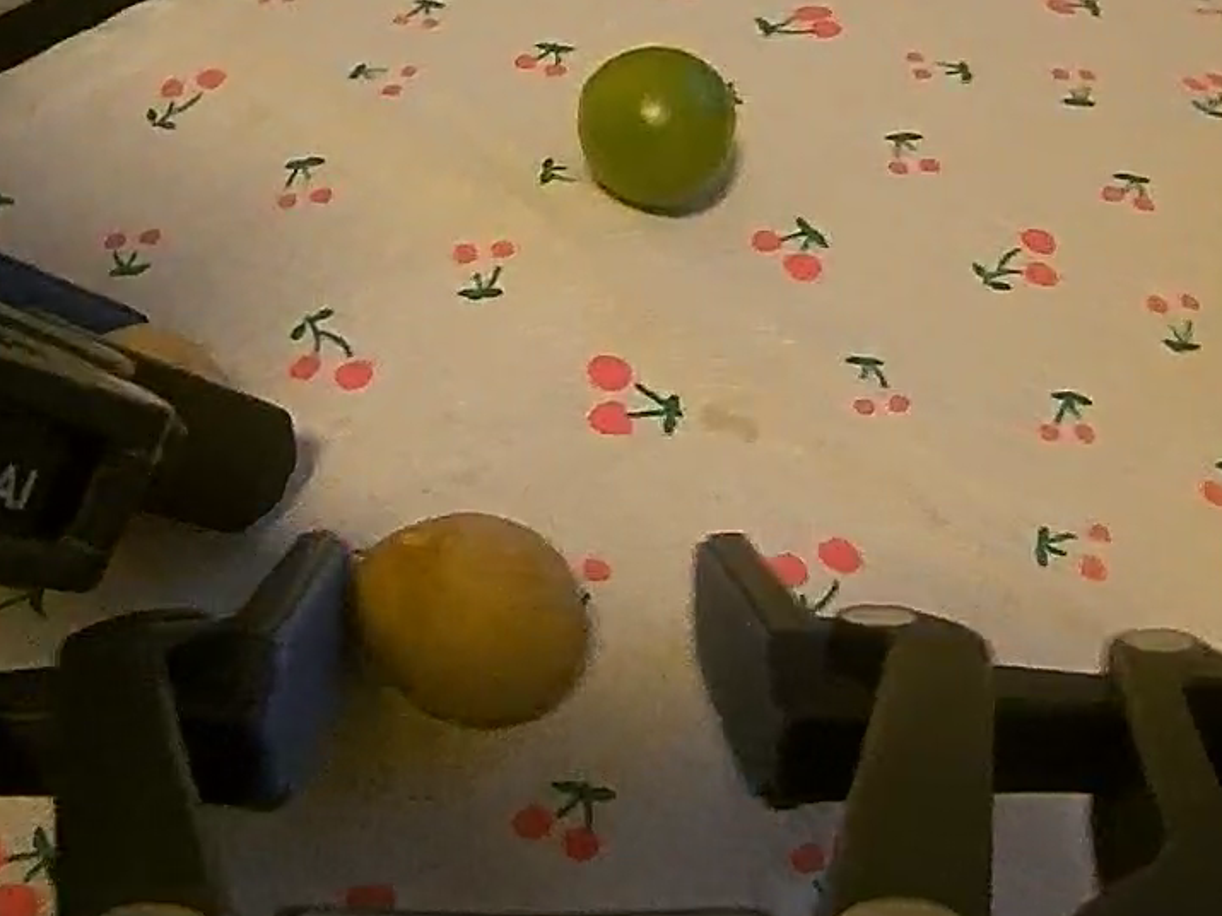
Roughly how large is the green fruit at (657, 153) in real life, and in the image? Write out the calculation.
True size ≈ 2.8 cm
Edge pixels: (657, 46), (657, 212)
Size in the image = 212 − 46 = 166 px
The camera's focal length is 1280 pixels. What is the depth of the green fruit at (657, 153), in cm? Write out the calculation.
Distance from the camera = focal length × true size ÷ size in the image = 1280 × 2.8 ÷ 166 = 21.6 cm
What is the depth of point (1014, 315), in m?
0.202
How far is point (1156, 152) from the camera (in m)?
0.230
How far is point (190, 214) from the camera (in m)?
0.222
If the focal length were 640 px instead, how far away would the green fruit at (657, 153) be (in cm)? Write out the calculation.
Distance from the camera = focal length × true size ÷ size in the image = 640 × 2.8 ÷ 166 = 10.8 cm
